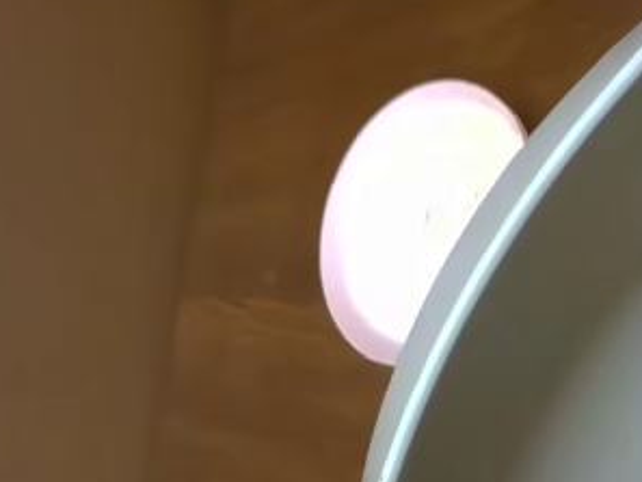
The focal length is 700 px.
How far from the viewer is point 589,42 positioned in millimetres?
406

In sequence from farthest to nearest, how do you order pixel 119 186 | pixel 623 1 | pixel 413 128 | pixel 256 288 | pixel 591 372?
pixel 119 186 → pixel 256 288 → pixel 413 128 → pixel 623 1 → pixel 591 372

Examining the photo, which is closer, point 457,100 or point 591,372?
point 591,372

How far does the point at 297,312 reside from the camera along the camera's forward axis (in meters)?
0.57

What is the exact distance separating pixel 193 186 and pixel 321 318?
26.7 centimetres

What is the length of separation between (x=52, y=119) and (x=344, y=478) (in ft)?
1.38

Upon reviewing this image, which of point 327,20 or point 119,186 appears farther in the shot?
point 119,186

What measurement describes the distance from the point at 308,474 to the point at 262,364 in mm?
110

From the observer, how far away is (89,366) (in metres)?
0.67

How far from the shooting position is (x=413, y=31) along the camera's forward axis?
0.53 m

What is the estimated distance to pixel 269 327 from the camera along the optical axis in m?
0.59

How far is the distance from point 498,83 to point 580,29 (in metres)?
0.06

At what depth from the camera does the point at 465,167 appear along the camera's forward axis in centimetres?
44.3

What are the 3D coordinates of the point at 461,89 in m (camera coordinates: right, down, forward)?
(0.087, -0.092, 0.434)

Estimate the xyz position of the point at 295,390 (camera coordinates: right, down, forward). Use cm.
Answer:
(-2.0, 11.7, 54.7)

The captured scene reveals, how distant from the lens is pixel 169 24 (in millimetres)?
744

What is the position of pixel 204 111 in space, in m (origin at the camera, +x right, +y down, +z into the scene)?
(-0.121, -0.134, 0.756)

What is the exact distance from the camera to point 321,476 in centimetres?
49.9

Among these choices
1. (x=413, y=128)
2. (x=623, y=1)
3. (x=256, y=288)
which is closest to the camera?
(x=623, y=1)

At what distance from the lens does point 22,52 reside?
65.5 centimetres

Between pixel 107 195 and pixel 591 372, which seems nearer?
pixel 591 372

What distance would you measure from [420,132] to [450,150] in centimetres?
2.7

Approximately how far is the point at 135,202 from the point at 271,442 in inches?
11.23
